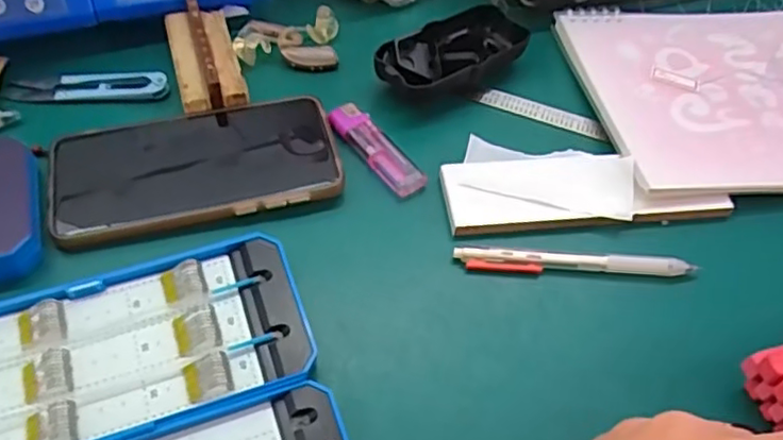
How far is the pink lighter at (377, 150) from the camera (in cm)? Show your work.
Edges: (336, 107), (417, 192)
Real span across the line of sight ~ 7.4 cm
Apparent span = sqrt((417 - 336)**2 + (192 - 107)**2) = 117 px
Focal length ~ 670 px
Depth = focal length * real span / apparent span = 670 * 7.4 / 117 = 42.4 cm
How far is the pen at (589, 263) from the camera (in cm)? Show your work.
Edges: (452, 252), (696, 268)
Real span across the line of sight ~ 13.9 cm
Apparent span = sqrt((696 - 452)**2 + (268 - 252)**2) = 245 px
Depth = focal length * real span / apparent span = 670 * 13.9 / 245 = 38.0 cm
